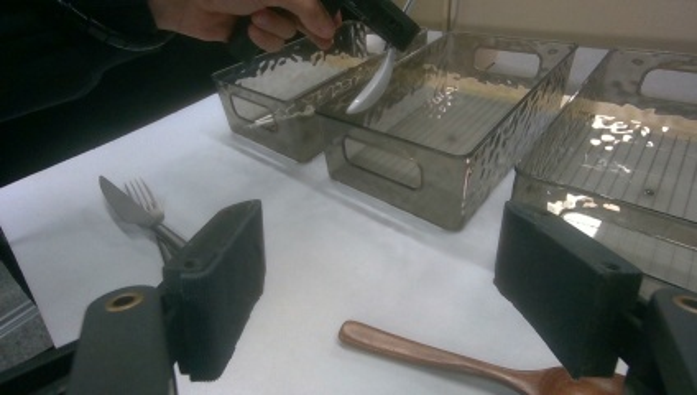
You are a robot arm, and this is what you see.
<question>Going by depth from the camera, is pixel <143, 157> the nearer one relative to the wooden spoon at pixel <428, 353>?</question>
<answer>no</answer>
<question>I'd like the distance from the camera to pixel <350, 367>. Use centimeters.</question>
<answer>22.2</answer>
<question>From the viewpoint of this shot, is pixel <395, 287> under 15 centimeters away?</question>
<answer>no</answer>
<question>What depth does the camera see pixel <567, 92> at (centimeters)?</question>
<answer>45.4</answer>
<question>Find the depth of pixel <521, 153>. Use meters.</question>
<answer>0.356</answer>
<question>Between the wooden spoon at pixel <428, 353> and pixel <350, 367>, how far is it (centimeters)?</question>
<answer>4.9</answer>
